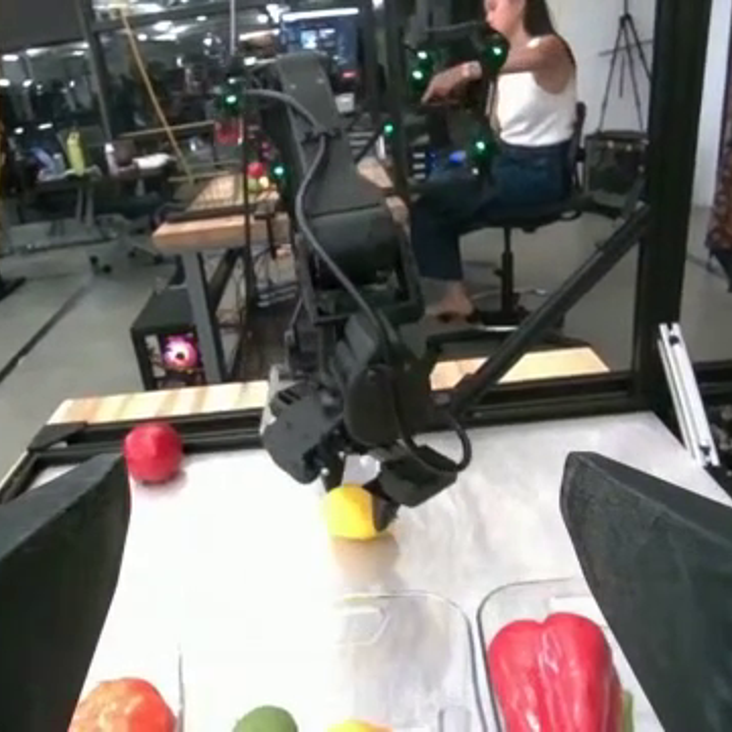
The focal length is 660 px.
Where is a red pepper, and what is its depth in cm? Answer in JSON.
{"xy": [556, 688], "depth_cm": 33.5}
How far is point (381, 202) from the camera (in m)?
0.473
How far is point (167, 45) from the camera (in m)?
4.242
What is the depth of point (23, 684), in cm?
7.4
